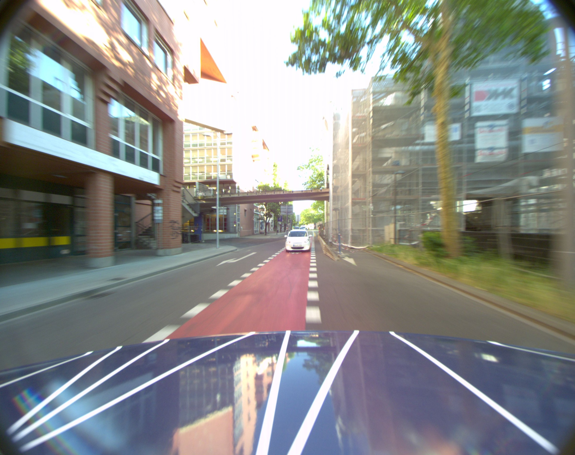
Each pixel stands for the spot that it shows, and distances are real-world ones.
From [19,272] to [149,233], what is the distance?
813cm

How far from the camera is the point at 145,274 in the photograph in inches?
292

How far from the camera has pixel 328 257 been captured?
10608mm

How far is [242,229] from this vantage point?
34372 mm

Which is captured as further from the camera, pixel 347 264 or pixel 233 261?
pixel 233 261

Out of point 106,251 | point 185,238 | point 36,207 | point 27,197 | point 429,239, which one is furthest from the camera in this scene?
point 185,238

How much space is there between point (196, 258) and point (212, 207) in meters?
21.5

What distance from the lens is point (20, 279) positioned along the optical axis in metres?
6.44

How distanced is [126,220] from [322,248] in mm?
13373

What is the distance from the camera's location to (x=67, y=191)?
9904mm

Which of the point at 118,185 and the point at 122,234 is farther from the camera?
the point at 122,234

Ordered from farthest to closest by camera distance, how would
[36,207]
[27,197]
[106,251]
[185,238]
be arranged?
[185,238]
[36,207]
[27,197]
[106,251]

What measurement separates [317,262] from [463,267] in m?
5.35

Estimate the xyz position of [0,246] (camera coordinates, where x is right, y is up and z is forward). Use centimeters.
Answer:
(-1111, -65, 778)

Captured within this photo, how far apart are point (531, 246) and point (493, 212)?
1718 cm

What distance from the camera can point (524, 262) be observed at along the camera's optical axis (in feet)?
14.6

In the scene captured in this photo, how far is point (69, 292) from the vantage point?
211 inches

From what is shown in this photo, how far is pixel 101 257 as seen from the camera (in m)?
7.67

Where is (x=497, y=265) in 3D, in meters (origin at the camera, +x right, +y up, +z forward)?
(5.57, -0.94, 5.38)

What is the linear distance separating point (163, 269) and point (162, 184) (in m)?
5.02

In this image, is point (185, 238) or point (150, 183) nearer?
point (150, 183)

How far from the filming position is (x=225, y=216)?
123ft

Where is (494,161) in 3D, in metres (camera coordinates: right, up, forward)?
(12.80, 4.24, 12.57)
